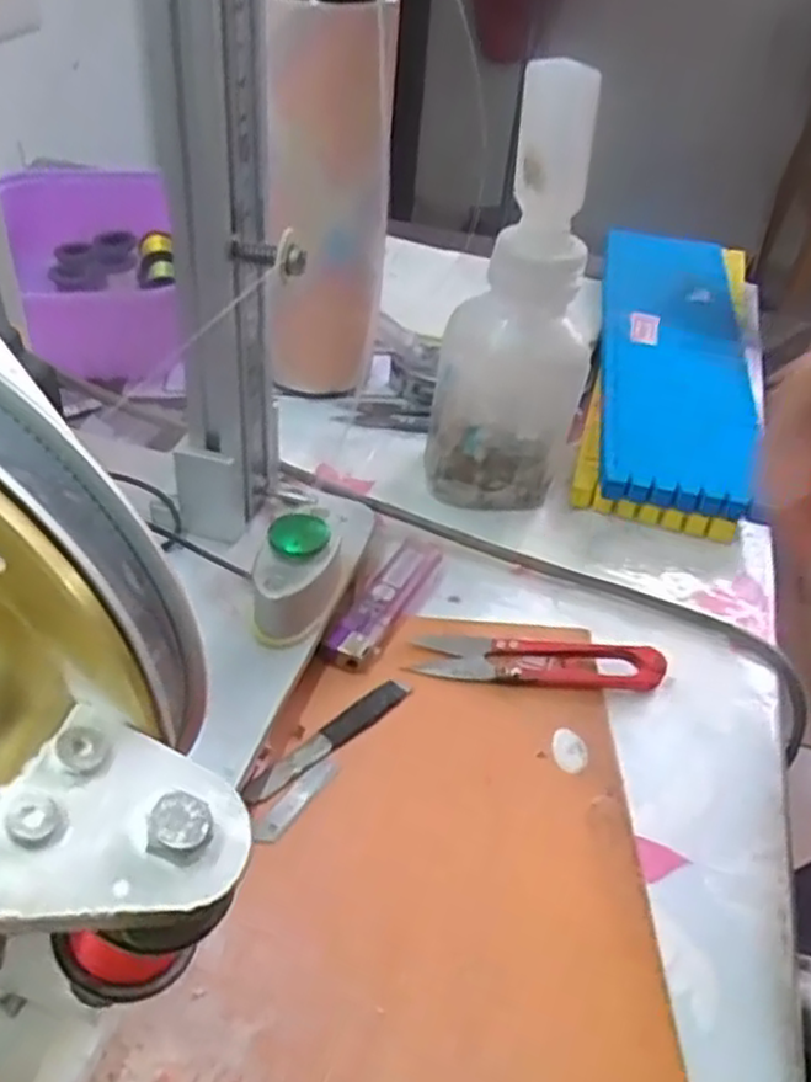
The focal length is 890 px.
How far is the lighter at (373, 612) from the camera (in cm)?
38.1
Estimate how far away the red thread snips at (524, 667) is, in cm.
36.3
